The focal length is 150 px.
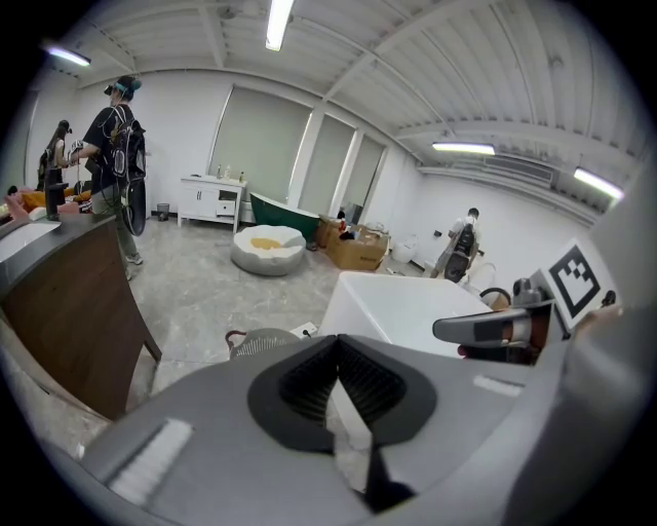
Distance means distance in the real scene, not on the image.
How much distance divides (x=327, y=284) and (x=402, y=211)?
3.44 meters

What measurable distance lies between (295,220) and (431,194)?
3624mm

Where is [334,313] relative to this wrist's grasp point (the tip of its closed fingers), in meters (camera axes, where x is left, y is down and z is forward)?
(-0.001, 0.219, 0.682)

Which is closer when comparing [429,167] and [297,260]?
[297,260]

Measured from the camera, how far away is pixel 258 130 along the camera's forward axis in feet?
6.87

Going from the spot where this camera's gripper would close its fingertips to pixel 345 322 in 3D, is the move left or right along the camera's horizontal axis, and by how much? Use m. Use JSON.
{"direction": "right", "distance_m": 0.052}

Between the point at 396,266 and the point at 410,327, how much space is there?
2.42 metres

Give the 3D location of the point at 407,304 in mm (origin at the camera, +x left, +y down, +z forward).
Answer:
(-581, 330, 1117)

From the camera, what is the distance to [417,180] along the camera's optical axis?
3723mm

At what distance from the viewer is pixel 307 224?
8.550 ft

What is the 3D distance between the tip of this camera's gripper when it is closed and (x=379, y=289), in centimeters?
89.4

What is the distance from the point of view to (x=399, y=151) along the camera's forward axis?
3146 mm

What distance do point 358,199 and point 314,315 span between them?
123.52 inches

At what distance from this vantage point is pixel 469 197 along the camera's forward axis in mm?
2691

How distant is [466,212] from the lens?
2774mm

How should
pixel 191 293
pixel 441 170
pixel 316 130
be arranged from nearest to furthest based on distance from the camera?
pixel 191 293 → pixel 316 130 → pixel 441 170

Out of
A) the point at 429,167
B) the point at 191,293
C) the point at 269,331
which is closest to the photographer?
the point at 269,331

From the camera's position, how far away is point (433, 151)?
9.330ft

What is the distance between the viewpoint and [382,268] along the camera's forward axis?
112.03 inches

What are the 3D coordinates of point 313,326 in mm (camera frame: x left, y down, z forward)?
(142, 481, 1109)

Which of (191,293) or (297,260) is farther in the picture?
(297,260)

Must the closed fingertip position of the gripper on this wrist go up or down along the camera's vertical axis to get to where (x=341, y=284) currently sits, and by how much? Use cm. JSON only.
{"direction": "down", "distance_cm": 5.4}

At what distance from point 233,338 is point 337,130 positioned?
3.68 meters

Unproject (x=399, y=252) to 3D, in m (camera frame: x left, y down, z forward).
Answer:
(-1.720, -0.259, 3.759)

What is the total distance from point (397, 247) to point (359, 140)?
2677 mm

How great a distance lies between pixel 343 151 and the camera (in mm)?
2870

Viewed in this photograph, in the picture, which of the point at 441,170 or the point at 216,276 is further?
the point at 441,170
